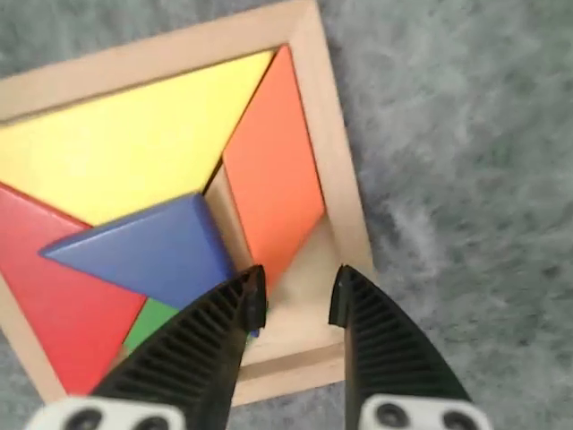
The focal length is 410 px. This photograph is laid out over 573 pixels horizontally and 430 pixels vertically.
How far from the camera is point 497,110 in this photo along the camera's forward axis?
0.12 m

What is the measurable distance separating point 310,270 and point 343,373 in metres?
0.04

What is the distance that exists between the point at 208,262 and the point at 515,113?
0.344 feet

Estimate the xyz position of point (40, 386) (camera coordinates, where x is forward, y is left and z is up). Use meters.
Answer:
(0.147, 0.087, -0.064)

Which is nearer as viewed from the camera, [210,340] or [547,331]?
[210,340]

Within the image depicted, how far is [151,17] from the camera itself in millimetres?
117

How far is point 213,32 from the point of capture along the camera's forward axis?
0.11 metres

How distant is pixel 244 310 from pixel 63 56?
0.300ft

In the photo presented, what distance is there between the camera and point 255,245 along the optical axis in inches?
5.21

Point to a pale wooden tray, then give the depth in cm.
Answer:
(337, 152), 12.2 cm

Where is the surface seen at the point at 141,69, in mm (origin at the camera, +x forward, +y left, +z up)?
(114, 39, 39)

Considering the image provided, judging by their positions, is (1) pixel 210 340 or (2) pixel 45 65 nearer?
(1) pixel 210 340

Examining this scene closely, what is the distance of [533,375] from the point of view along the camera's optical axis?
15.6cm

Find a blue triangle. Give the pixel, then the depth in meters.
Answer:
(152, 254), 0.125 meters

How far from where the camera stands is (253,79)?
0.12 metres

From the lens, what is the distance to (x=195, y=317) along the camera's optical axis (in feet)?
0.34

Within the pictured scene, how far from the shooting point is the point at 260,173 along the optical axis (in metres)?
0.12

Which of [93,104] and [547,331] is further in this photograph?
[547,331]

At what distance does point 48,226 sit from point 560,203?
0.16 metres
